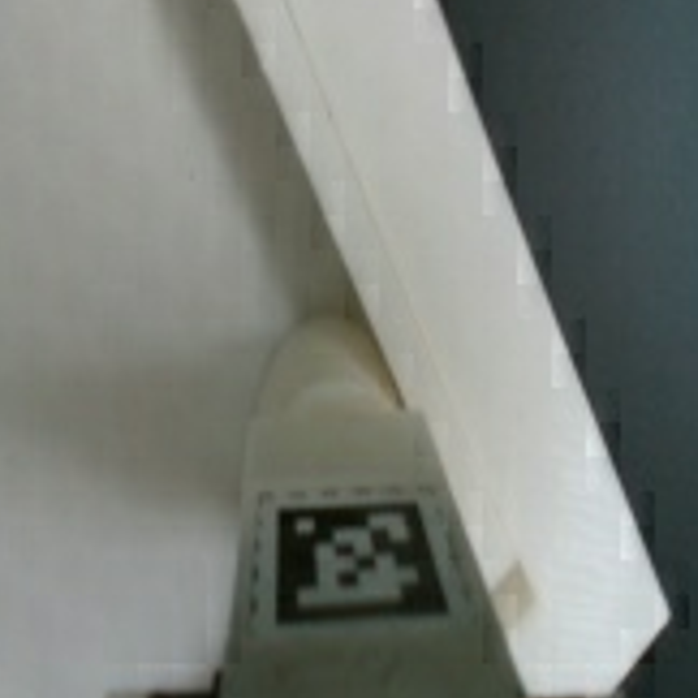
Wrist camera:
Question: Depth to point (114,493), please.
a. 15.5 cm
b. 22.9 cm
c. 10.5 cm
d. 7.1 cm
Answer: a. 15.5 cm

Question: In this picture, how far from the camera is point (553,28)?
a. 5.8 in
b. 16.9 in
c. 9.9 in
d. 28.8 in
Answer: a. 5.8 in

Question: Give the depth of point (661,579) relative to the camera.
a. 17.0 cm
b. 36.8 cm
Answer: a. 17.0 cm

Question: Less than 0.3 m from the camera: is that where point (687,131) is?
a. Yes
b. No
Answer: a. Yes

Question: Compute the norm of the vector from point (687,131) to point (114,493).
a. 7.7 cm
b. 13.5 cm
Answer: b. 13.5 cm

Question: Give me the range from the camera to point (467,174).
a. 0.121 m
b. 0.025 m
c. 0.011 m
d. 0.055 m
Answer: a. 0.121 m

